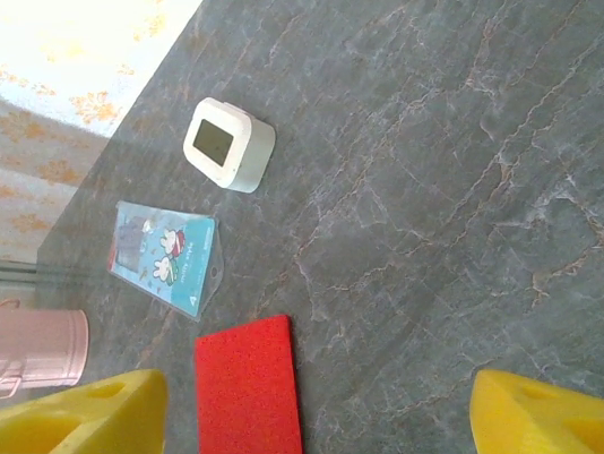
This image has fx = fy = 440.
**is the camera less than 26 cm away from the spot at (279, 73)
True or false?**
False

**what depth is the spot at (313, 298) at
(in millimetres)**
Roughly 270 mm from the viewpoint.

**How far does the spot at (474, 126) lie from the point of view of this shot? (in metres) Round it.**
0.21 m from the camera.

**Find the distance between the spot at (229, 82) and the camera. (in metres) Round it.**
It's about 0.39 m away.

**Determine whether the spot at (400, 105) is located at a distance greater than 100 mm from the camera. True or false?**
True

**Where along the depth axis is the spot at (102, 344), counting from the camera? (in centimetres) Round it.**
I'd say 50 cm.

